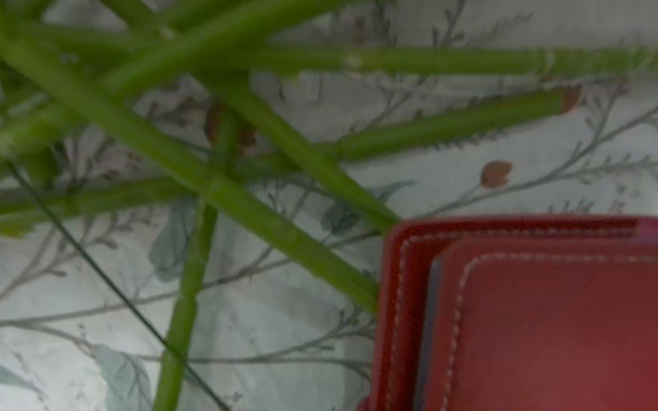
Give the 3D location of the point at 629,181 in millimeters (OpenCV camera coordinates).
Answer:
(79, -5, 125)

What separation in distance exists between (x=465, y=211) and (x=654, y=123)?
0.178 feet

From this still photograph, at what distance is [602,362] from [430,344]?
34 millimetres

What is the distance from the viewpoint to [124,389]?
0.112m

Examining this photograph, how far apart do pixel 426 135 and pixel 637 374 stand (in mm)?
64

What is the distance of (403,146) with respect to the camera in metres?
0.115

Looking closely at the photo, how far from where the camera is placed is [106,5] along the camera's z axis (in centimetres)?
10.3

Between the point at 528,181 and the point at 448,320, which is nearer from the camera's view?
the point at 448,320

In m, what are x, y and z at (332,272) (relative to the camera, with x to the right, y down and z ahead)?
(0.001, 0.015, 0.112)

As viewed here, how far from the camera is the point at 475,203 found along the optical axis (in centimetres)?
12.0

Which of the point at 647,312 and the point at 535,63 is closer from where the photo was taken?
the point at 647,312

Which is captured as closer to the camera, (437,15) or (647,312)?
(647,312)

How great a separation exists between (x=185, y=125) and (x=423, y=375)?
7.3cm

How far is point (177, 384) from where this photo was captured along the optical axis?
112mm

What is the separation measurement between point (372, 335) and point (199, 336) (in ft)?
0.143

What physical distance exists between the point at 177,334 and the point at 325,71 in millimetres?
68

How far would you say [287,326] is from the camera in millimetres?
117

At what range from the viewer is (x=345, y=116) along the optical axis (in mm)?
114

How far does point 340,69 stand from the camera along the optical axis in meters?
0.109

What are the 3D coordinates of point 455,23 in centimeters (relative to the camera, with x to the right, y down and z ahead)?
(3.0, -4.0, 11.6)

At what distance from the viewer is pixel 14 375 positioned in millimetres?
108
